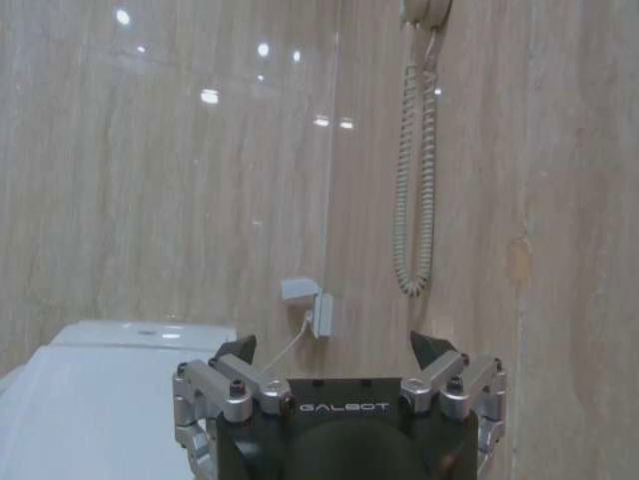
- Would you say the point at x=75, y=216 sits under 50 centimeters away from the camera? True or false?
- False.
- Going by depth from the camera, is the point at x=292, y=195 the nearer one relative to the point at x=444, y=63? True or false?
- False.
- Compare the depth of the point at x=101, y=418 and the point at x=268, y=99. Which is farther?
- The point at x=268, y=99.
